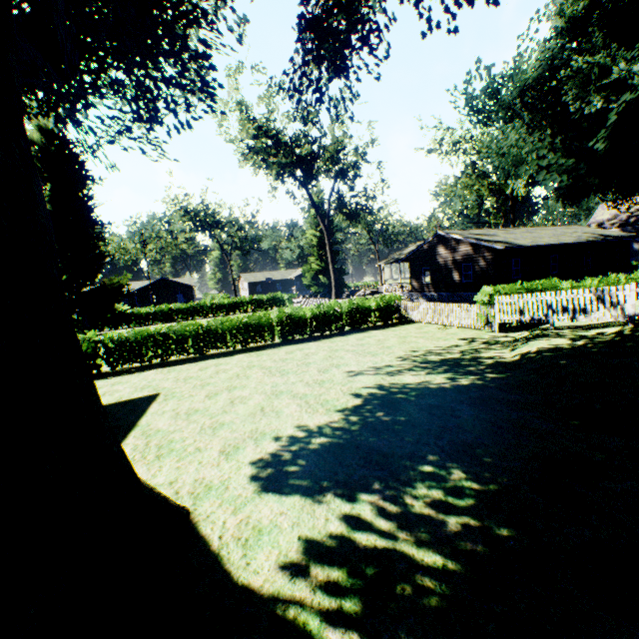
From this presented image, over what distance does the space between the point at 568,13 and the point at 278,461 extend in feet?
81.6

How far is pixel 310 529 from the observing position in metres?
4.39

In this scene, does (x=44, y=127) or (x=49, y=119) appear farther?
(x=44, y=127)

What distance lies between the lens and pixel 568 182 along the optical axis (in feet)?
71.8

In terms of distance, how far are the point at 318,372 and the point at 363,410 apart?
389cm

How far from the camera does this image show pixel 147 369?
14.9m

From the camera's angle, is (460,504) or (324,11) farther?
(324,11)

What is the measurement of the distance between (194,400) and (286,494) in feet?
19.6

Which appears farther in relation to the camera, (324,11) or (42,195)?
(324,11)

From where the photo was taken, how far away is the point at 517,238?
27.6 metres

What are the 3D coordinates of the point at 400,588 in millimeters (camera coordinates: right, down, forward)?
(880, 2910, 3455)

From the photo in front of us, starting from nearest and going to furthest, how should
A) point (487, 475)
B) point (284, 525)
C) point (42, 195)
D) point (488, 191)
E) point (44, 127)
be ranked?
point (42, 195) < point (284, 525) < point (487, 475) < point (44, 127) < point (488, 191)

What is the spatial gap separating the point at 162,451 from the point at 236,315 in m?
34.4

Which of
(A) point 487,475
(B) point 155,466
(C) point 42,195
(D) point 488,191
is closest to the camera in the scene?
(C) point 42,195

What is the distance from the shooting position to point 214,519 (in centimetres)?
477

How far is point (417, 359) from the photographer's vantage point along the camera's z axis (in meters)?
12.2

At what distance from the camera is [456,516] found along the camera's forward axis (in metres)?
4.37

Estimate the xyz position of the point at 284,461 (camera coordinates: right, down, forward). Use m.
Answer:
(-0.68, 2.73, 6.13)

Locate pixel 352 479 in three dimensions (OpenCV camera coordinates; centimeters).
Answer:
(56, 270, 538)

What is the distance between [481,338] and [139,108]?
15447 millimetres

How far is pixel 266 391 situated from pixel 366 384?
3.22m

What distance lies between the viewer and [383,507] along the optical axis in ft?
15.3

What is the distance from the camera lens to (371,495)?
16.2ft
